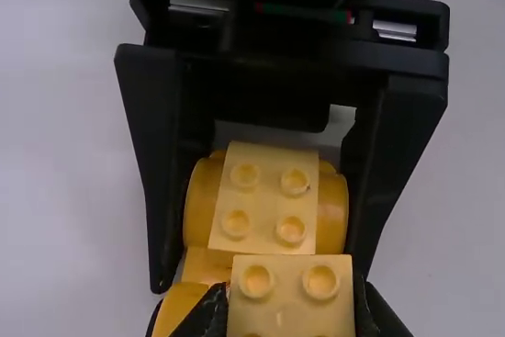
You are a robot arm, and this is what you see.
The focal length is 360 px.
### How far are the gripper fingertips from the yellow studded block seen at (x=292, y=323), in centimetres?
Around 0.8 centimetres.

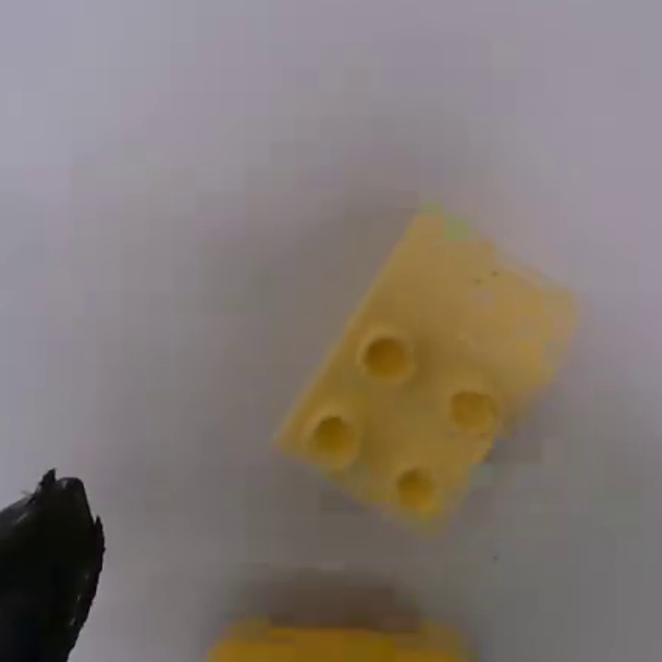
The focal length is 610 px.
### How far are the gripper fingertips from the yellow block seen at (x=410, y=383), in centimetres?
Around 2.1 centimetres.

